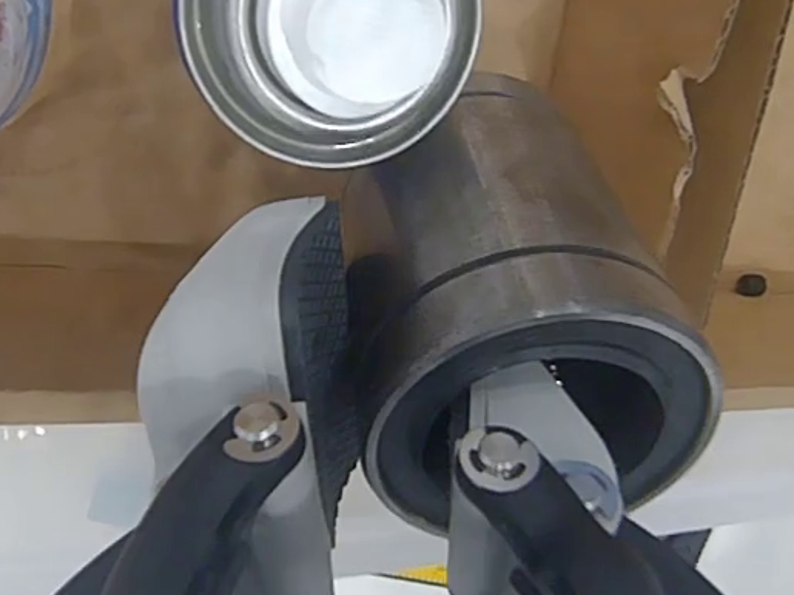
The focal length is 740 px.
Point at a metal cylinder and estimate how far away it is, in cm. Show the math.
Position in the image: (494, 245)
Edge pixels: (362, 412), (638, 240)
Span in pixels = sqrt((638 - 362)**2 + (412 - 240)**2) = 325 px
True span ~ 5.0 cm
Depth = focal length * true span / span in pixels = 740 * 5.0 / 325 = 11.4 cm
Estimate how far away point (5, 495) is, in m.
0.15
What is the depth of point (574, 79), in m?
0.20
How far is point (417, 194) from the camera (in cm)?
12.6
